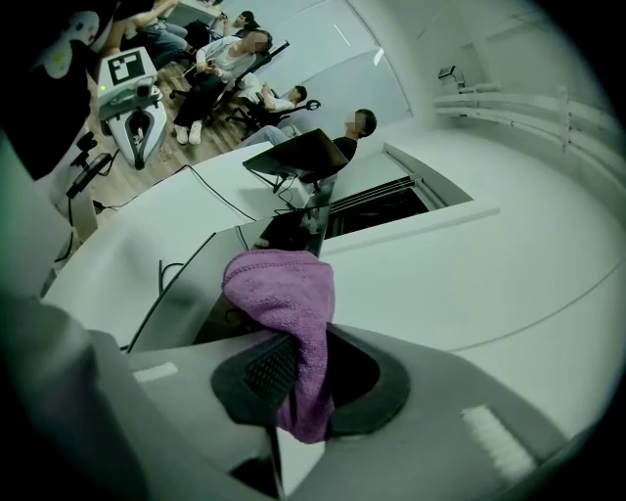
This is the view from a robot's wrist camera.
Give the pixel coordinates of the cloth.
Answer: (285, 294)
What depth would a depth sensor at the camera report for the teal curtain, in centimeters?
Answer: not in the image
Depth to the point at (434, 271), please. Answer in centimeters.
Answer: around 42.0cm
